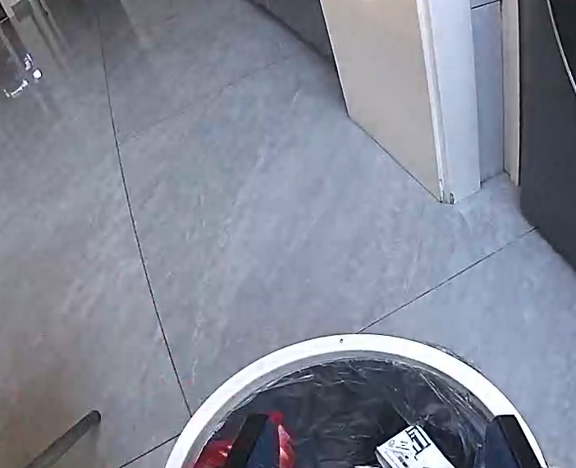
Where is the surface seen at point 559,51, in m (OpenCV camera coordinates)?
(0.257, -0.191, 0.426)

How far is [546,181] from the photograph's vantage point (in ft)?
1.909

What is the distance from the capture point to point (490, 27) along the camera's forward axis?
57.9 centimetres

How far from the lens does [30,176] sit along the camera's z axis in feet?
4.264

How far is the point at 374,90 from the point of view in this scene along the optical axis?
2.644 ft

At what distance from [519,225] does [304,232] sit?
336mm

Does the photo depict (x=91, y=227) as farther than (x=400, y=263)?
Yes

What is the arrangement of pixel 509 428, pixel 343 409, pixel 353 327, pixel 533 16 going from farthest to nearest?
pixel 353 327
pixel 533 16
pixel 343 409
pixel 509 428

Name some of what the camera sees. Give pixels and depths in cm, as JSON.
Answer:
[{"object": "white-rimmed trash bin", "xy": [258, 385], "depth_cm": 35.7}]

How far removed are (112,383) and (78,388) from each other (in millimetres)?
72

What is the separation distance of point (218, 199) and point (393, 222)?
33.6cm

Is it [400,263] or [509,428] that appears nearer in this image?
[509,428]

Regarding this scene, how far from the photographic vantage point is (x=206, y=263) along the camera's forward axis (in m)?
0.833

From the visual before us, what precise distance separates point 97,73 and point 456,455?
5.683 feet

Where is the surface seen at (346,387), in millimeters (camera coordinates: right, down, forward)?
(44, 120, 381)

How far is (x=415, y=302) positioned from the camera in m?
0.666

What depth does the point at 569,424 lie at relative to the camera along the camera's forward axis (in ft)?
1.608

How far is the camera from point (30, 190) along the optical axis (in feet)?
4.065
